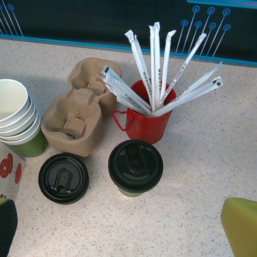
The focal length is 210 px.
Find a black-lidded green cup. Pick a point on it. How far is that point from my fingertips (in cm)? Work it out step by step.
Where the fingertips would meet: pixel (117, 208), depth ≈ 9.3 cm
Black-lidded green cup: pixel (135, 167), depth ≈ 32.6 cm
Forward = object depth - fingertip depth = 32.6 - 9.3 = 23.3 cm
Right of the fingertips ≈ 3.1 cm
Down from the fingertips ≈ 2.3 cm
Distance = sqrt(forward^2 + right^2 + down^2) = sqrt(23.3^2 + 3.1^2 + 2.3^2) = 23.6 cm
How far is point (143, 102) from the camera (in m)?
0.414
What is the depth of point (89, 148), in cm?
39.9
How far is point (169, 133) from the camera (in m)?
0.490
